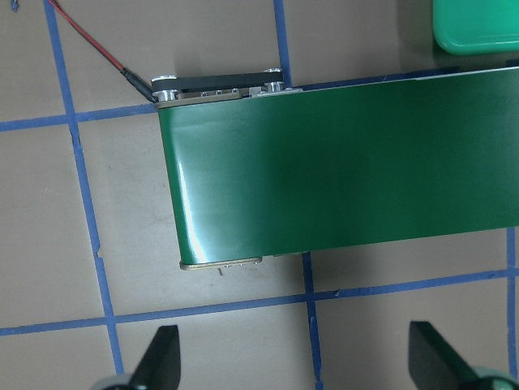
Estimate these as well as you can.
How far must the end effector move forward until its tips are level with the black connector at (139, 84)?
259 millimetres.
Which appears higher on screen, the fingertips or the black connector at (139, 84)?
The black connector at (139, 84).
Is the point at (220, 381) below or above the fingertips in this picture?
Below.
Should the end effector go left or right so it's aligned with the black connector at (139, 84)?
Left.
